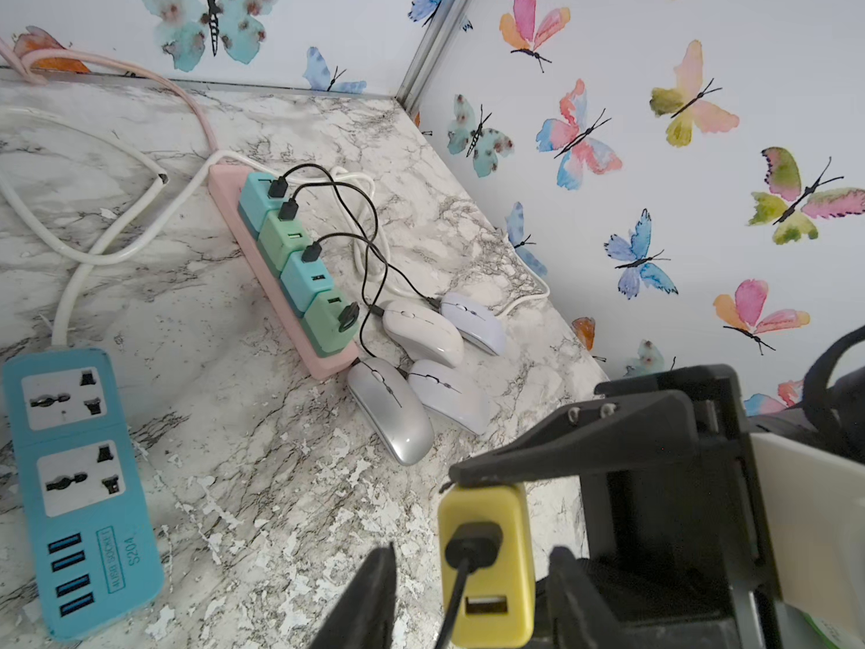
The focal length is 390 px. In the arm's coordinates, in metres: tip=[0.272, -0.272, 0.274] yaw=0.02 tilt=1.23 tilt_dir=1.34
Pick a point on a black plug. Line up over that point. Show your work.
Black plug: at (473, 545)
Spot straight below the gripper: (242, 639)
Error right in the picture: about 0.007 m
Error up in the picture: about 0.006 m
Picture right, in the arm's axes = (cos(yaw), sin(yaw)) = (cos(0.02), sin(0.02)) = (1.000, 0.020)
Picture up, in the arm's axes = (-sin(yaw), cos(yaw)) = (-0.020, 1.000)
Move = error right * picture right + error up * picture up = 0.007 * (1.000, 0.020) + 0.006 * (-0.020, 1.000) = (0.007, 0.006) m
Goal = tip + move = (0.272, -0.272) + (0.007, 0.006) = (0.279, -0.266) m
Length of the move = sqrt(0.007^2 + 0.006^2) = 0.009 m
Lined up to begin with (within 0.02 m)? 0.009 < 0.02, so yes
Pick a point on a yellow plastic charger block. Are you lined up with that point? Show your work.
Yellow plastic charger block: at (496, 608)
Spot straight below the gripper: (242, 639)
Error right in the picture: about 0.021 m
Error up in the picture: about -0.006 m (as if seen from straight overhead; perspective puts the point's pixel above the landing spot)
Picture right, in the arm's axes = (cos(yaw), sin(yaw)) = (cos(0.02), sin(0.02)) = (1.000, 0.020)
Picture up, in the arm's axes = (-sin(yaw), cos(yaw)) = (-0.020, 1.000)
Move = error right * picture right + error up * picture up = 0.021 * (1.000, 0.020) + (-0.006) * (-0.020, 1.000) = (0.021, -0.006) m
Goal = tip + move = (0.272, -0.272) + (0.021, -0.006) = (0.293, -0.278) m
Length of the move = sqrt(0.021^2 + (-0.006)^2) = 0.022 m
Lined up (within 0.02 m)? 0.022 >= 0.02, so no
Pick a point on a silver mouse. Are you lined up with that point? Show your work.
Silver mouse: at (384, 395)
Spot straight below the gripper: (242, 639)
Error right in the picture: about 0.065 m
Error up in the picture: about 0.184 m
Picture right, in the arm's axes = (cos(yaw), sin(yaw)) = (cos(0.02), sin(0.02)) = (1.000, 0.020)
Picture up, in the arm's axes = (-sin(yaw), cos(yaw)) = (-0.020, 1.000)
Move = error right * picture right + error up * picture up = 0.065 * (1.000, 0.020) + 0.184 * (-0.020, 1.000) = (0.061, 0.185) m
Goal = tip + move = (0.272, -0.272) + (0.061, 0.185) = (0.333, -0.087) m
Length of the move = sqrt(0.061^2 + 0.185^2) = 0.195 m
Lined up (within 0.02 m)? 0.195 >= 0.02, so no
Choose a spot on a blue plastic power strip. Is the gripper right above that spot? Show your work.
Blue plastic power strip: at (97, 567)
Spot straight below the gripper: (242, 639)
Error right in the picture: about -0.091 m
Error up in the picture: about 0.026 m
Picture right, in the arm's axes = (cos(yaw), sin(yaw)) = (cos(0.02), sin(0.02)) = (1.000, 0.020)
Picture up, in the arm's axes = (-sin(yaw), cos(yaw)) = (-0.020, 1.000)
Move = error right * picture right + error up * picture up = -0.091 * (1.000, 0.020) + 0.026 * (-0.020, 1.000) = (-0.092, 0.024) m
Goal = tip + move = (0.272, -0.272) + (-0.092, 0.024) = (0.180, -0.248) m
Length of the move = sqrt((-0.092)^2 + 0.024^2) = 0.095 m
Lined up (within 0.02 m)? 0.095 >= 0.02, so no
